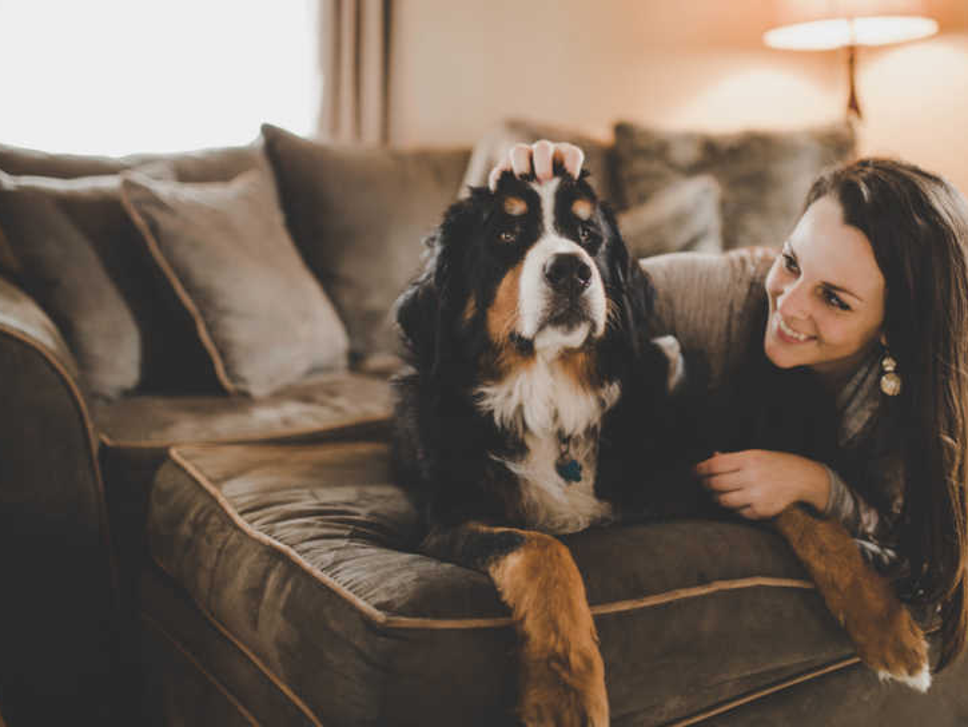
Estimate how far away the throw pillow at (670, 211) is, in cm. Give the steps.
Endpoints: (618, 216), (722, 216)
Physical size ≈ 30.4 cm
Size in the image = 722 − 618 = 104 px
Focal length ≈ 900 px
Depth = focal length × physical size / size in the image = 900 × 30.4 / 104 = 263.1 cm
